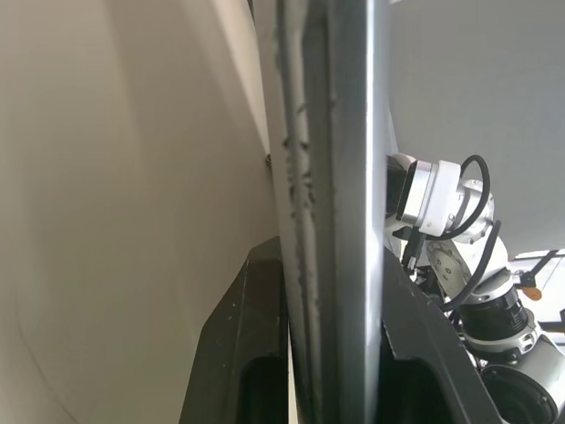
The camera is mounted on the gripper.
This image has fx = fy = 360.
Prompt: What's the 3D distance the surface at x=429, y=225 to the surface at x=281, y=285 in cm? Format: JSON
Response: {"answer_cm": 25.0}

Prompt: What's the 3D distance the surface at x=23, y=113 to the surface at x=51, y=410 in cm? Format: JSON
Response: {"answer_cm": 8.4}

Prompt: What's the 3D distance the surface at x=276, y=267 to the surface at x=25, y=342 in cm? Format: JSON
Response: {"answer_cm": 7.1}

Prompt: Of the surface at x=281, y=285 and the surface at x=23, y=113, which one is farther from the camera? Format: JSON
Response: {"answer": "surface at x=23, y=113"}

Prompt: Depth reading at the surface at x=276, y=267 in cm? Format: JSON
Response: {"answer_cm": 7.1}

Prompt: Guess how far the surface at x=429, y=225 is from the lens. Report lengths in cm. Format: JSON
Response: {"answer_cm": 28.8}

